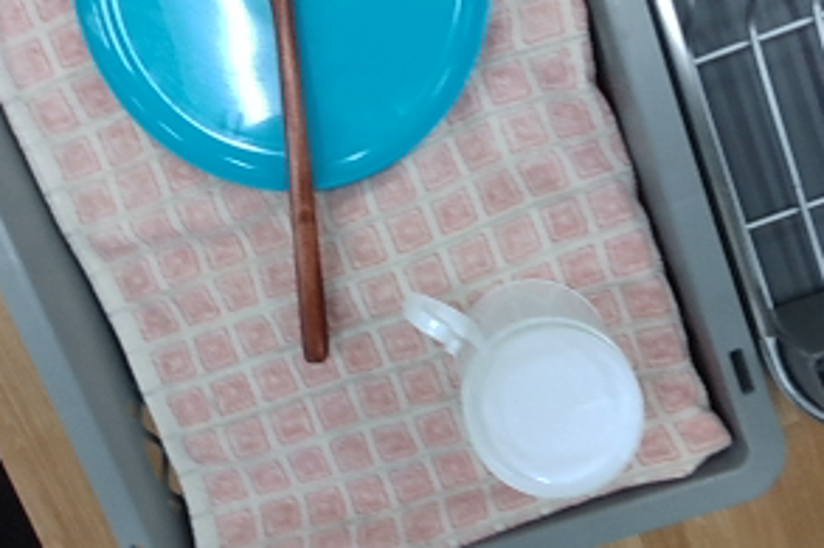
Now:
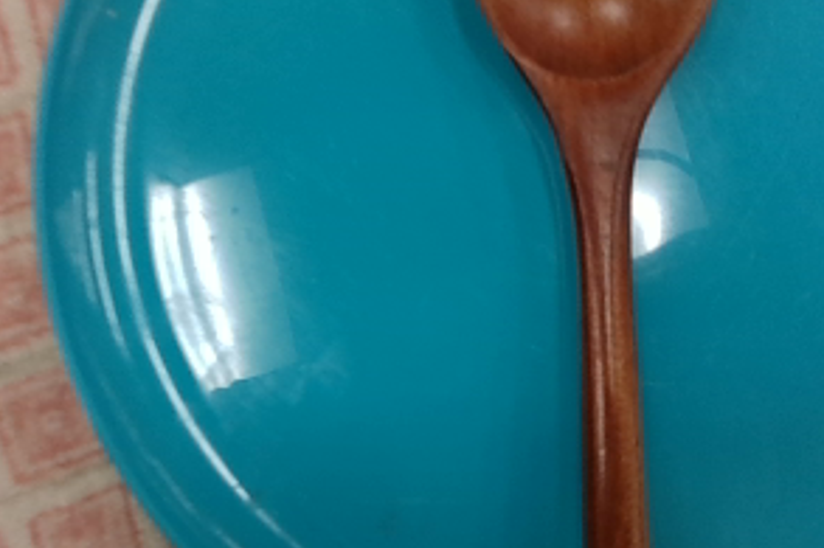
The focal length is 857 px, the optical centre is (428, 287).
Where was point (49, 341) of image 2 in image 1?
[90, 62]
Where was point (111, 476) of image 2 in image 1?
[123, 113]
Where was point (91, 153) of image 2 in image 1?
out of view
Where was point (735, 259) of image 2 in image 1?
[340, 14]
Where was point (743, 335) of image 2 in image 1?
[344, 44]
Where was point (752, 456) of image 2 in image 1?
[349, 91]
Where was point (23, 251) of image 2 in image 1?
[75, 27]
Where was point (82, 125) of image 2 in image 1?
out of view
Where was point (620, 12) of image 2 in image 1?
out of view
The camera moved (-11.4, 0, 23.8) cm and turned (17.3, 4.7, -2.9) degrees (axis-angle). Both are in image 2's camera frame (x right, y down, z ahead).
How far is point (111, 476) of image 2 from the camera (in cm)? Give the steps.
Match in image 1: (123, 113)
Lens distortion: small
With the camera's turn undone = (123, 113) rotated by (-17.3, -4.7, 2.9) degrees = (50, 356)
Parallax in y = 356 - 476 = -120 px
Pixels from centre = 356 - 287 = 69 px
Depth = (focal length · move down - pixels from centre · move ahead) / parallax = (857 · 0 - 69 · 23.8) / (-120) = (0 - 1642.2) / (-120) = -1642.2 / (-120) = 13.7 cm
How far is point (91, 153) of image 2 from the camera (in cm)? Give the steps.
Match in image 1: out of view, so can't triangulate
Estimated depth ≈ 14.0 cm
